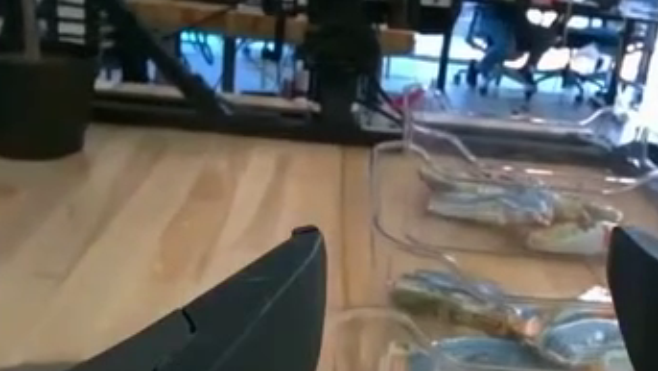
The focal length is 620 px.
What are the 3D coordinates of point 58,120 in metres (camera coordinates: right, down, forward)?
(-0.254, -0.063, 0.640)

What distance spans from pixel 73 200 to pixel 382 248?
10.43 inches

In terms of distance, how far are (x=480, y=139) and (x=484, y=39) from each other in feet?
11.645

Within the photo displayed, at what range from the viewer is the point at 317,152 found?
0.734m

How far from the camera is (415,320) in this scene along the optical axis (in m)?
0.430

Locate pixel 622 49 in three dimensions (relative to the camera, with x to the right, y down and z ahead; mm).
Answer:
(2042, -949, 4075)

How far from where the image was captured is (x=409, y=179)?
677 millimetres

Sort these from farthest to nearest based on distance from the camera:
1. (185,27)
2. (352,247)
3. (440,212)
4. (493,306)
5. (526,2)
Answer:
(526,2)
(185,27)
(440,212)
(352,247)
(493,306)

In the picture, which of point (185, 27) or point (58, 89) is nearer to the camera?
point (58, 89)

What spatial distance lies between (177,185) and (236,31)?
46.84 inches

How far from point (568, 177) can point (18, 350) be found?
58.9cm

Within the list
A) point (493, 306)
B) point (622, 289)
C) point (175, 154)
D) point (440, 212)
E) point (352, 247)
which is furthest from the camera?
point (175, 154)

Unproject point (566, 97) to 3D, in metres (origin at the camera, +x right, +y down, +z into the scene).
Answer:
(1.694, -0.628, 4.248)

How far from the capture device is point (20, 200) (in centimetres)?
56.0

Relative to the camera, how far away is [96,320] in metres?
0.415

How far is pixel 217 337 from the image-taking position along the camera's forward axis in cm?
7.1

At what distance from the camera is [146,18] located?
1.743m

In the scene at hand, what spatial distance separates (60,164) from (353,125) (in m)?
0.313

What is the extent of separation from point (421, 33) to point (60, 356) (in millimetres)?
402

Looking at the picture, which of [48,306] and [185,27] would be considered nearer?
[48,306]

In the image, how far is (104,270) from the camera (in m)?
0.469

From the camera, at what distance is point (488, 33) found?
13.397ft

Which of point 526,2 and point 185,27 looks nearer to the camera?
point 185,27
